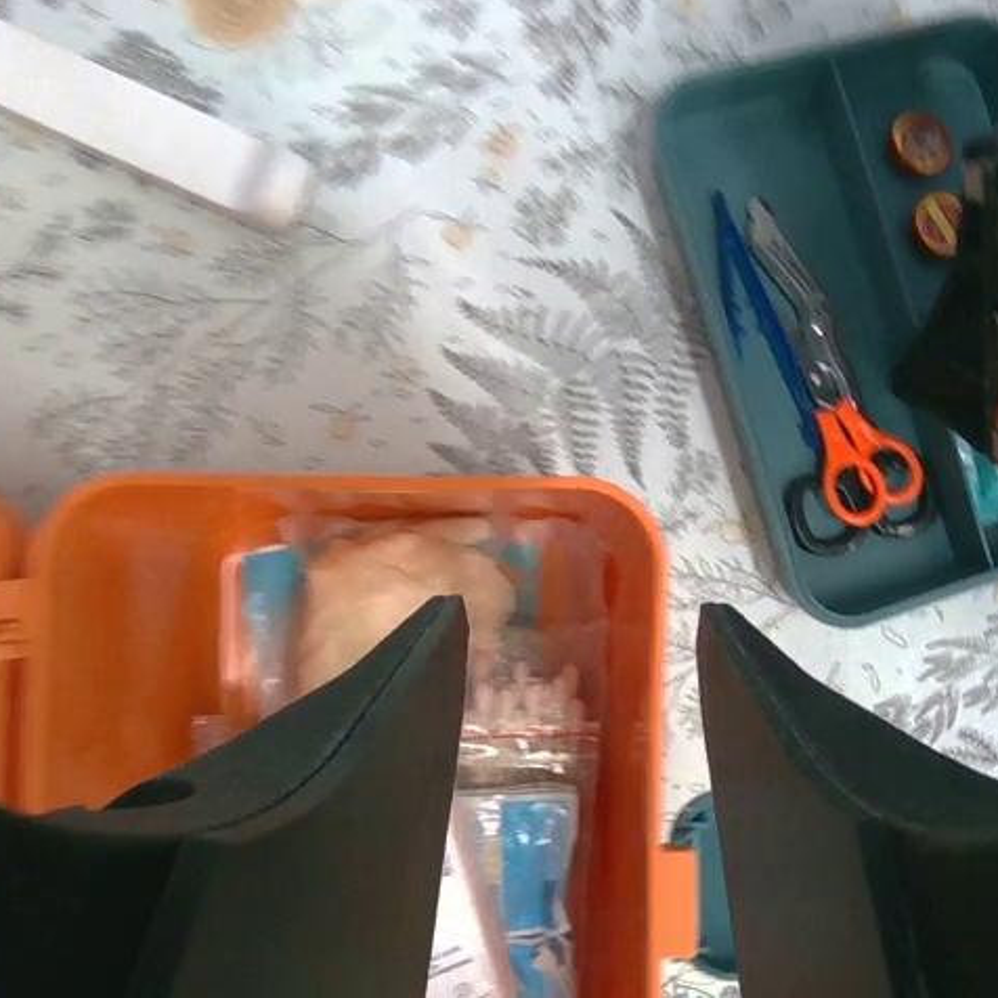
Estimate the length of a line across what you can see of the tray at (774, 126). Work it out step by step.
True size ≈ 21.9 cm
Edge pixels: (819, 51), (987, 581)
Size in pixels = sqrt((987 - 819)^2 + (581 - 51)^2) = 556 px
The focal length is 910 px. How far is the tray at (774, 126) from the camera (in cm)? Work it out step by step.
Distance = focal length * true size / size in pixels = 910 * 21.9 / 556 = 35.8 cm
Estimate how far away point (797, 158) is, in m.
0.369
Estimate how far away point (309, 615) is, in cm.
33.7
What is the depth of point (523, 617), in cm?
34.1
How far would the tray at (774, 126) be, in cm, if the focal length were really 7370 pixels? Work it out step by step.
Distance = focal length * true size / size in pixels = 7370 * 21.9 / 556 = 290.3 cm
